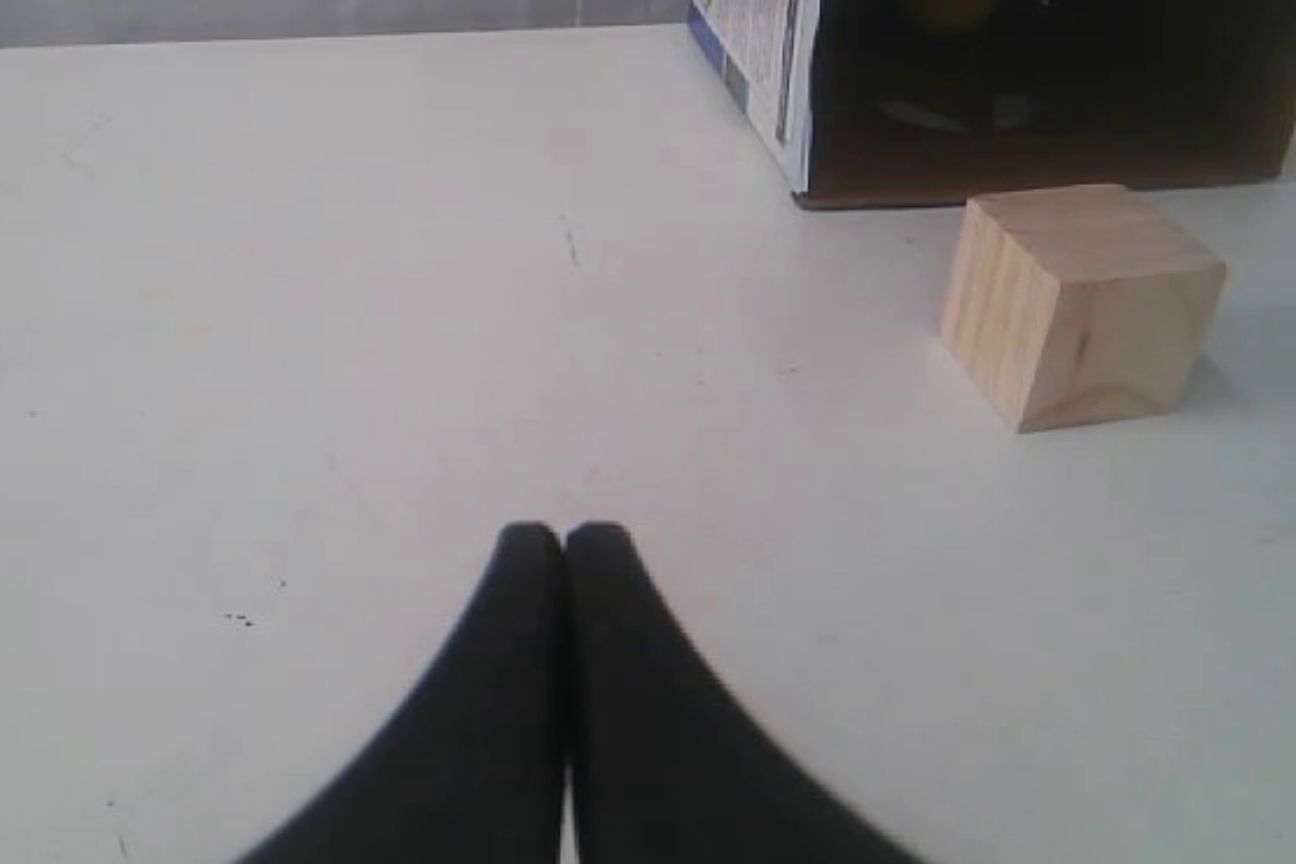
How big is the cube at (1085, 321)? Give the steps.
Physical size ≈ 8.1 cm
Opposite edges: (1072, 187), (1095, 421)
Apparent size = √((1095 - 1072)² + (421 - 187)²) = 235 px
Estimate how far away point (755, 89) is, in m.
0.538
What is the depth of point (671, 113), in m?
0.584
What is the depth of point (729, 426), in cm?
38.1
